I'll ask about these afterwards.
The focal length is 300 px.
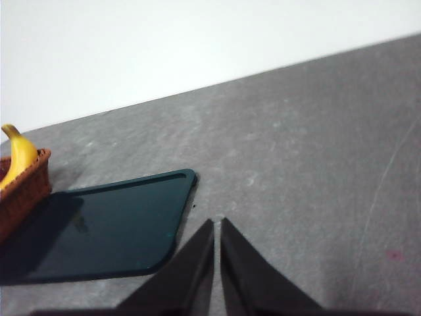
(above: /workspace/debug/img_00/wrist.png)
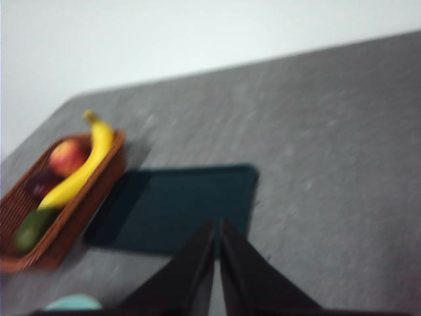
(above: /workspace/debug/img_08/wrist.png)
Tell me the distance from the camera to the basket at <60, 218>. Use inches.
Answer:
roughly 17.2 in
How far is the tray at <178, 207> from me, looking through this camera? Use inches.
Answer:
roughly 18.0 in
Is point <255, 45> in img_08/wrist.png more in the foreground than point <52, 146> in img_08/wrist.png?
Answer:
no
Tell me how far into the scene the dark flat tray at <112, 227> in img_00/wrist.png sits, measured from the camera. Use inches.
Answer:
roughly 14.2 in
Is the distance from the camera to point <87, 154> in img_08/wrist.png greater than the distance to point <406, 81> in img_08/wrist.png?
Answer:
yes
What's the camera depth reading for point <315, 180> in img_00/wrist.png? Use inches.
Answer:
roughly 12.7 in
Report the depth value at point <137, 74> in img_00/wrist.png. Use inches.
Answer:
roughly 29.5 in
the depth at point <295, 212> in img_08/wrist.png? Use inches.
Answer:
roughly 15.1 in
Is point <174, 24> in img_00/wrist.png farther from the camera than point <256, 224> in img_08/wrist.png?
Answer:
yes
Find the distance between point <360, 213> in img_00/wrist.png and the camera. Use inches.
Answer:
roughly 10.5 in
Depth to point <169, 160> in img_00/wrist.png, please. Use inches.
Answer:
roughly 18.4 in
